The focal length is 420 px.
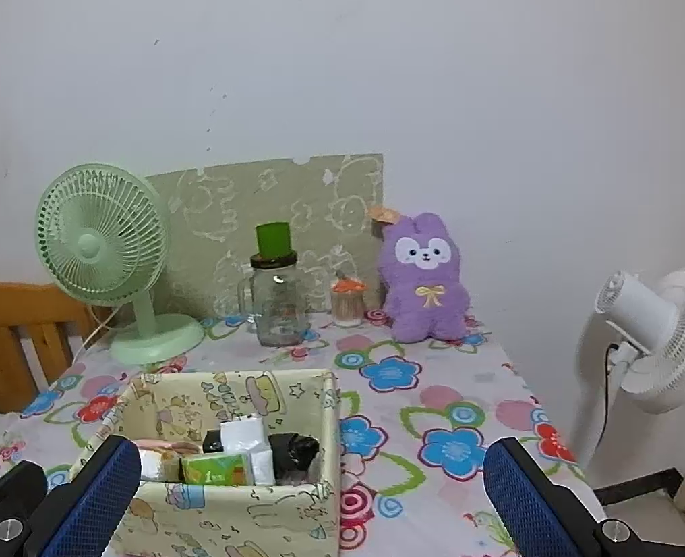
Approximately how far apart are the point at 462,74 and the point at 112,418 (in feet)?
2.381

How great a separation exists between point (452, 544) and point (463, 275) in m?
0.550

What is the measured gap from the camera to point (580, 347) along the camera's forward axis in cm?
81.1

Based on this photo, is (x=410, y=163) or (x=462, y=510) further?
(x=410, y=163)

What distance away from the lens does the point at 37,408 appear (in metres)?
0.467

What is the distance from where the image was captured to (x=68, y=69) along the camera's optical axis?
2.016 ft

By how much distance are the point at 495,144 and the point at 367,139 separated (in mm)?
232

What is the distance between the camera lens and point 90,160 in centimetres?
67.5

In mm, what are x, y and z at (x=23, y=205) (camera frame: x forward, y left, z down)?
(688, 671, -177)

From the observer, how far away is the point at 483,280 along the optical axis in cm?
76.6

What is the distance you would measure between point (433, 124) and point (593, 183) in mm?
351

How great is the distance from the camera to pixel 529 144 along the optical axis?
0.693 metres

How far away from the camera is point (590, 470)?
0.950 metres

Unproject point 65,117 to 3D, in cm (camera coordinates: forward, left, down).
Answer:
(64.5, 53.6, -33.8)

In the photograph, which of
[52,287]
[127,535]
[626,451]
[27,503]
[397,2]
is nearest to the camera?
[27,503]

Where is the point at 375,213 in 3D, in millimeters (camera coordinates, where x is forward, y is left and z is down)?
(714, -57, -112)

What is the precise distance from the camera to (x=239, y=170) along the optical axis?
2.306 feet

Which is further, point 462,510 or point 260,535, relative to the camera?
point 462,510

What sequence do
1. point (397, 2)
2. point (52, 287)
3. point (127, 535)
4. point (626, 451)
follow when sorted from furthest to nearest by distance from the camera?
point (626, 451), point (52, 287), point (397, 2), point (127, 535)

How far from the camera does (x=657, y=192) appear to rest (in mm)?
711

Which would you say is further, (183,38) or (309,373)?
(183,38)

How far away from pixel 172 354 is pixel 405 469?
42.6 cm

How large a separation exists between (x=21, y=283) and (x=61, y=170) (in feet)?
0.912
